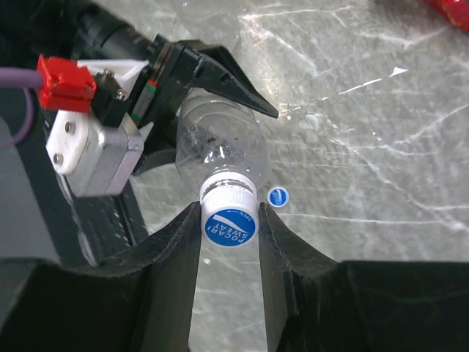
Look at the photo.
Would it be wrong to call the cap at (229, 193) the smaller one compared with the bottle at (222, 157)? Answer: no
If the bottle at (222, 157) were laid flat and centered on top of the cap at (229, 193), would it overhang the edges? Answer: yes
